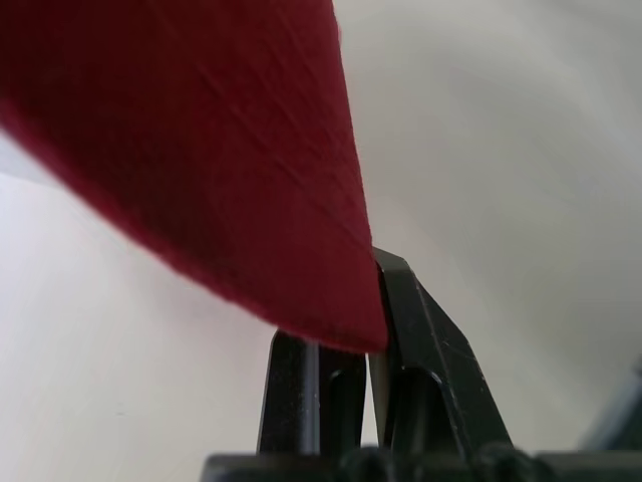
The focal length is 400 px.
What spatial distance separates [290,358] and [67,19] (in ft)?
0.183

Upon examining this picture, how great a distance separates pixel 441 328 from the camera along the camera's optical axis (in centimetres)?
6.7

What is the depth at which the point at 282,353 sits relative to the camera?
0.221 ft

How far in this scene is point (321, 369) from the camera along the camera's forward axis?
0.064 m

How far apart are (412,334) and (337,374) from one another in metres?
0.014

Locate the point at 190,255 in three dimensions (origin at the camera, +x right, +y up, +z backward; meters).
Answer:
(-0.018, -0.002, -0.055)

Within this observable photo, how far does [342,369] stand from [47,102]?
0.054m

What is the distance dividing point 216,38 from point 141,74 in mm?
14

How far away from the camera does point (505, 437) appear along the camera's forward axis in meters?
0.056

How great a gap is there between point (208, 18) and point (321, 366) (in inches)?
2.21

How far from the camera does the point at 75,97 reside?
4.5 cm

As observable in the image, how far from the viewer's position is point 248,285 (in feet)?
0.201

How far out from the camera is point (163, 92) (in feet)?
0.172

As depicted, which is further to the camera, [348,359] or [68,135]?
[348,359]

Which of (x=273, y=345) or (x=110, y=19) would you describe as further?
(x=273, y=345)

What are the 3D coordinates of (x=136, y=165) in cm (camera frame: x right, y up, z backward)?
(-2.4, 1.0, -5.0)

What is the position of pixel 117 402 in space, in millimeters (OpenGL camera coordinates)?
(-69, -54, -132)

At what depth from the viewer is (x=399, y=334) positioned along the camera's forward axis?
65 mm

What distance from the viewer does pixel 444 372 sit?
0.199 feet
